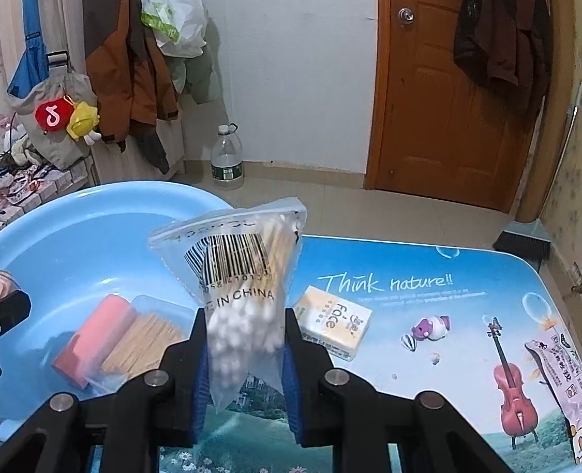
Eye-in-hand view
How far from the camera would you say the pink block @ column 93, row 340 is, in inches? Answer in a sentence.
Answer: Judging by eye, the pink block @ column 93, row 340 is 8.0 in from the camera.
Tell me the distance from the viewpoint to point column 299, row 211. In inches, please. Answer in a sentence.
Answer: In this image, the depth of point column 299, row 211 is roughly 5.7 in.
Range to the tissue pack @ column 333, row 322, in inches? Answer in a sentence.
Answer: The camera sees the tissue pack @ column 333, row 322 at a depth of 9.9 in.
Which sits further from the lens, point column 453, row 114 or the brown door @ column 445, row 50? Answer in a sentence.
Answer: Of the brown door @ column 445, row 50 and point column 453, row 114, the more distant from the viewpoint is point column 453, row 114.
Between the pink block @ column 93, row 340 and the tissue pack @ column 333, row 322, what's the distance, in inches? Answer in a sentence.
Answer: The direct distance between the pink block @ column 93, row 340 and the tissue pack @ column 333, row 322 works out to 7.7 in.
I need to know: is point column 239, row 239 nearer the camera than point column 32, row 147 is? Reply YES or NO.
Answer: YES
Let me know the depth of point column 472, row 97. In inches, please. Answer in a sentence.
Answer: Point column 472, row 97 has a depth from the camera of 48.8 in.
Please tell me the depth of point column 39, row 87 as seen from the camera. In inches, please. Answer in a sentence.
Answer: Judging by eye, point column 39, row 87 is 25.4 in from the camera.
